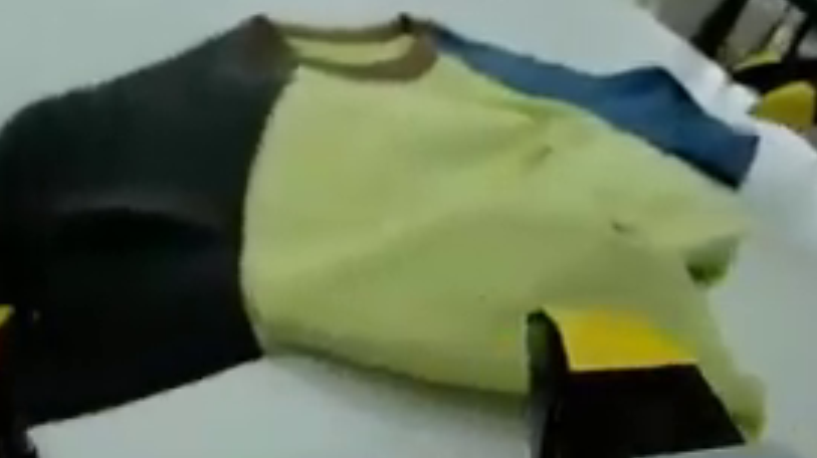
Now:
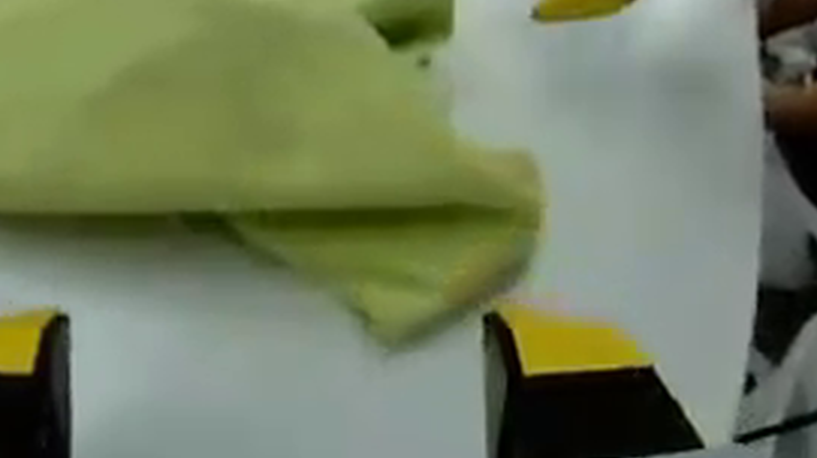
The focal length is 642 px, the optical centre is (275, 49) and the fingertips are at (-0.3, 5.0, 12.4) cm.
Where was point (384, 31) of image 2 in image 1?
[692, 273]
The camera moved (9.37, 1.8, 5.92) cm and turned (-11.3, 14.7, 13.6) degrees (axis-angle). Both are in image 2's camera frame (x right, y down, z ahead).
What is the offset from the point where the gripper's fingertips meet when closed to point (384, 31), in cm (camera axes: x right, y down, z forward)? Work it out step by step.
Same point in image 1: (692, 273)
Lens distortion: too large to triangulate
Depth by eye ≈ 22.9 cm
Right of the camera = (x − centre x) × depth / focal length = (384 − 275) × 22.9 / 642 = 3.9 cm
Down from the camera = (y − centre y) × depth / focal length = (31 − 49) × 22.9 / 642 = -0.6 cm
From the fingertips = (right, down, depth) − fingertips = (3.9, -0.6, 22.9) − (-0.3, 5.0, 12.4) = (4.2, -5.6, 10.5) cm
Is that point where the fingertips would close? no
